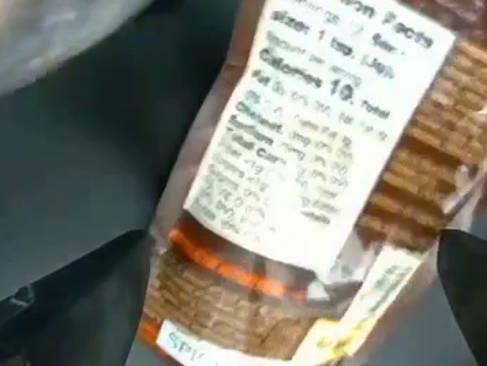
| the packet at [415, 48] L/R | Right. |
